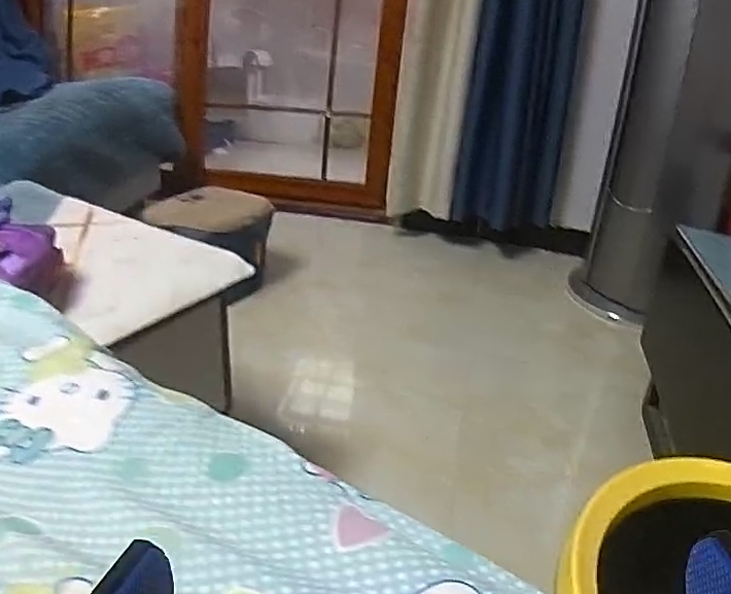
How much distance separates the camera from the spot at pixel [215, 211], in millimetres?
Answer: 1622 mm.
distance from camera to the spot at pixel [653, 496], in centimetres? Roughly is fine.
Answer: 37 cm.
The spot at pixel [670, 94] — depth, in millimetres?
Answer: 1494 mm.
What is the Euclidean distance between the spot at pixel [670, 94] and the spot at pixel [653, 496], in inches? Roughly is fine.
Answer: 57 in.
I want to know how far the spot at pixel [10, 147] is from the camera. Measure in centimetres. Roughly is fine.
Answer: 145 cm.
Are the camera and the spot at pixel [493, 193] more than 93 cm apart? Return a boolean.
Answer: True
